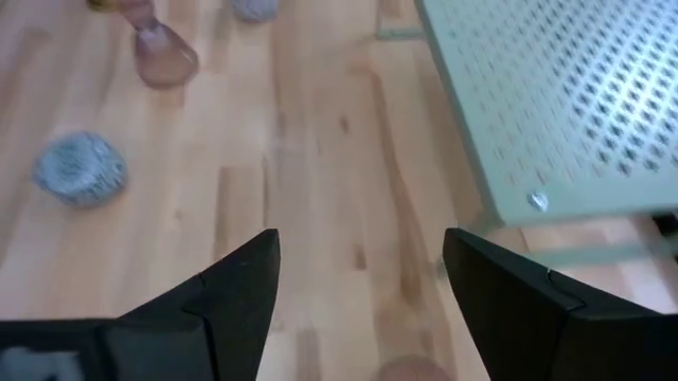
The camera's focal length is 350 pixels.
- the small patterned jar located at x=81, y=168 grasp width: 6.7cm
